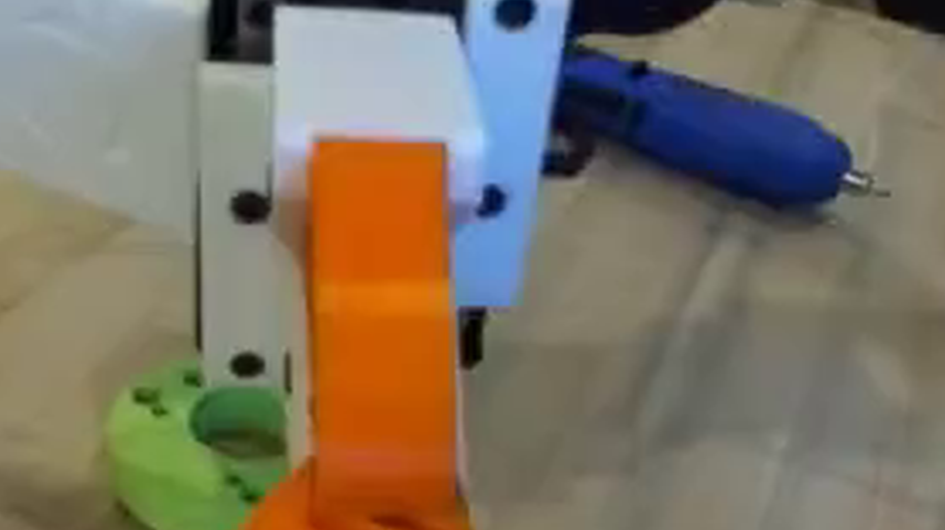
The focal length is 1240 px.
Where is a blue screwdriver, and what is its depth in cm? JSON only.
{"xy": [732, 140], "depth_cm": 61.6}
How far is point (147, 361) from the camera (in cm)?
45.5
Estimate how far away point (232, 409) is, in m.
0.418
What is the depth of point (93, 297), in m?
0.481
